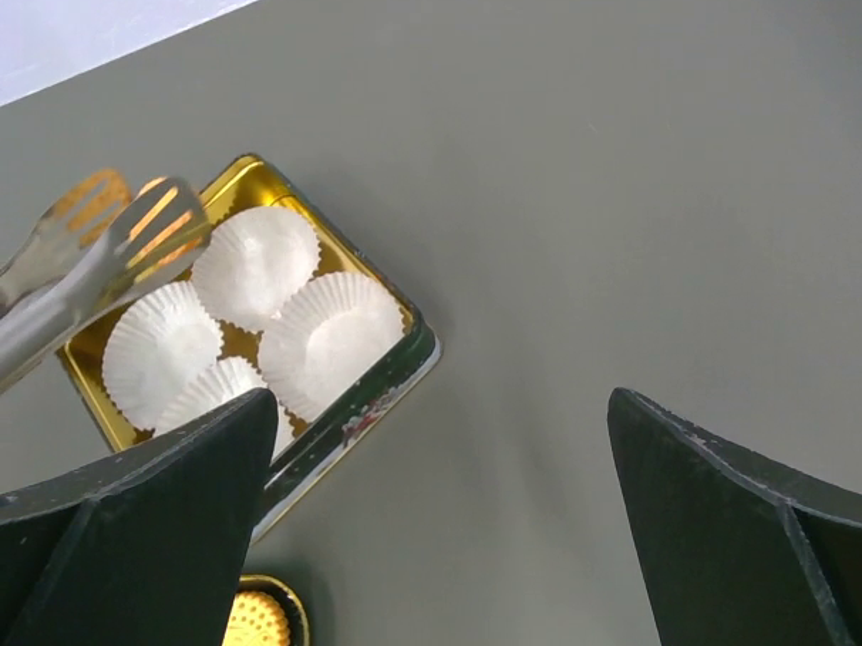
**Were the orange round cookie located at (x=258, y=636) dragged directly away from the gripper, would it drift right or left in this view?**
Left

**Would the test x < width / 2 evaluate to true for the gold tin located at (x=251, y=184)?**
Yes

